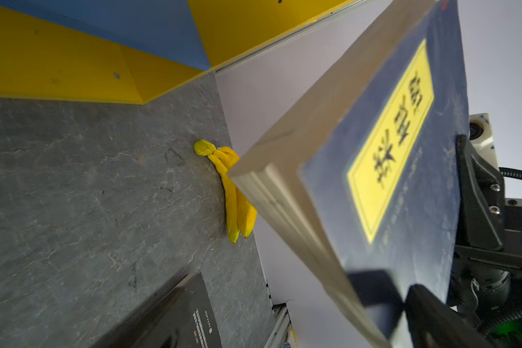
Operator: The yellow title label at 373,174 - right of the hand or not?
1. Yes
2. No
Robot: 1
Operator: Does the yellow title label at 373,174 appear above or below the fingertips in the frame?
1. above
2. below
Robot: 1
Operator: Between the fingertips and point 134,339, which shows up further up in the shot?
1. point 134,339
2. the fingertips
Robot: 2
